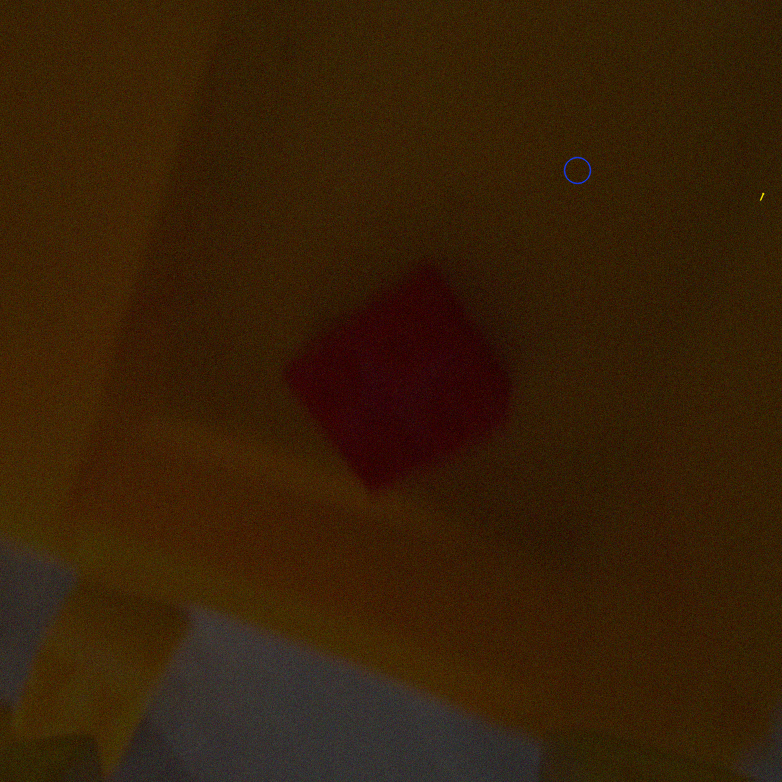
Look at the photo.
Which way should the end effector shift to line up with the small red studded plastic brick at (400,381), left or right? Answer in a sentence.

The answer is right.

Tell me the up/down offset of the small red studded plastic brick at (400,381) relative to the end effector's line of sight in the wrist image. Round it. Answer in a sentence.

I'd say 2 cm up.

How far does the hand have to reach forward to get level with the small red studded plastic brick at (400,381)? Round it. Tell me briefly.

Around 7 cm to go.

